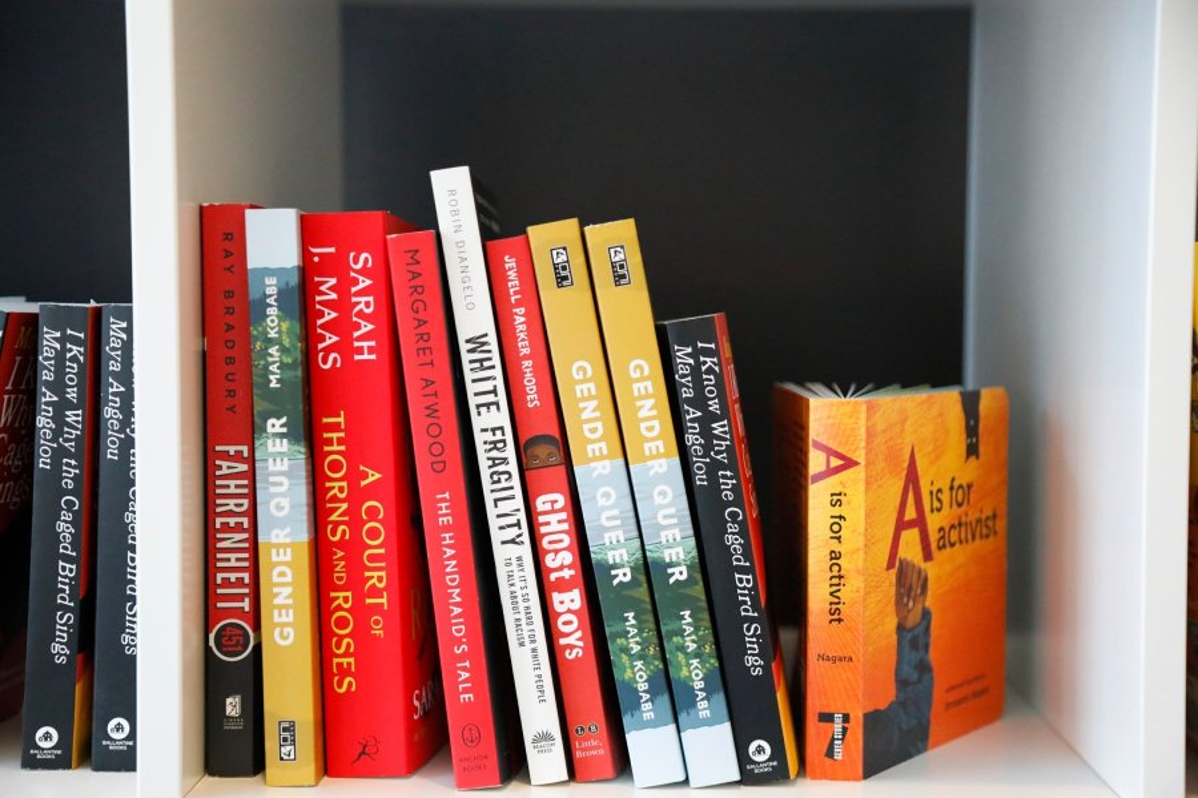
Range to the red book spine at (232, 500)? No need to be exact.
593 millimetres.
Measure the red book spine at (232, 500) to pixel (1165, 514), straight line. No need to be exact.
333 millimetres.
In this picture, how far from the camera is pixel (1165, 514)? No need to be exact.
562 millimetres.
